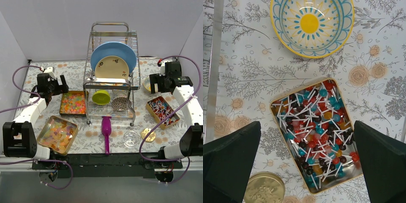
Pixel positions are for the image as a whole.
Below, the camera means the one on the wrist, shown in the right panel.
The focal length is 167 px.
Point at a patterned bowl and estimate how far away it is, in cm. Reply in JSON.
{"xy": [311, 25], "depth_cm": 28.2}
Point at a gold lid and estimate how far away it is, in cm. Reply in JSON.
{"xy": [264, 190], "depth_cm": 33.3}
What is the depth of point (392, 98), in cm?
33.4
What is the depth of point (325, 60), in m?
0.306
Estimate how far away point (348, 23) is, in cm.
24.9
